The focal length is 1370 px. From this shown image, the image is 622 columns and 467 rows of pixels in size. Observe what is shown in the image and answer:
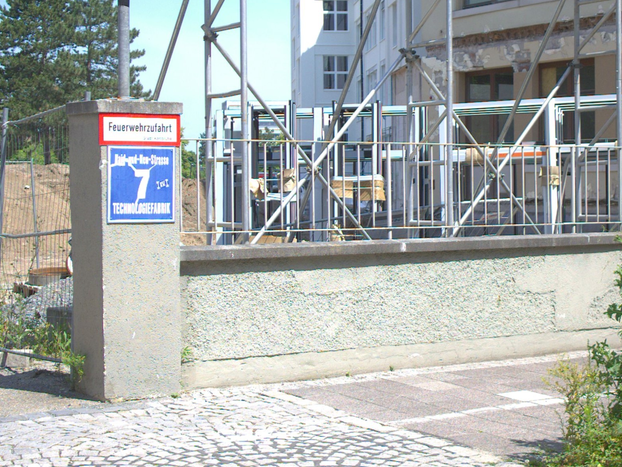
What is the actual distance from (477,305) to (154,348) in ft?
9.42

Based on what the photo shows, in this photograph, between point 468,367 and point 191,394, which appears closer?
point 191,394

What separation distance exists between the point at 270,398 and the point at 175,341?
760 millimetres

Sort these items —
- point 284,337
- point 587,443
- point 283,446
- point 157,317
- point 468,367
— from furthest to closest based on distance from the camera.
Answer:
point 468,367 → point 284,337 → point 157,317 → point 283,446 → point 587,443

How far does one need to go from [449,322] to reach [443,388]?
36.0 inches

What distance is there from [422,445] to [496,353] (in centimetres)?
302

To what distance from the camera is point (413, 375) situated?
33.8 ft

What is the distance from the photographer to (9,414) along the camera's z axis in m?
8.69

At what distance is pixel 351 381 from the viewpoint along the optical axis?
1003 cm

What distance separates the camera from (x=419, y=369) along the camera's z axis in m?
10.4

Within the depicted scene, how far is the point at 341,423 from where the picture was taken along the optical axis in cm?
860

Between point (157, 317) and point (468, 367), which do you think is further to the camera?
point (468, 367)

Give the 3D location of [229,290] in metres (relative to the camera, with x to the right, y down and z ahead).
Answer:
(-0.56, 0.39, 9.46)

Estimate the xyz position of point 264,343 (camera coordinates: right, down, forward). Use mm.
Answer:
(-330, 767, 9642)

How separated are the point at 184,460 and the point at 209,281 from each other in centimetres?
215

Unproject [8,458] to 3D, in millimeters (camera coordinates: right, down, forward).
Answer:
(-1653, 1220, 7465)

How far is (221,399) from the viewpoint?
9.27 meters

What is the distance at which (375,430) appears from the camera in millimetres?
8356

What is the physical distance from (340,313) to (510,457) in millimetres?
2562

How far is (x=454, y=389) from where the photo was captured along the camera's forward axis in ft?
31.9

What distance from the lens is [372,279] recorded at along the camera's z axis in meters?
10.1

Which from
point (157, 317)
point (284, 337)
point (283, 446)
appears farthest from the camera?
point (284, 337)

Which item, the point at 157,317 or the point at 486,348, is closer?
the point at 157,317
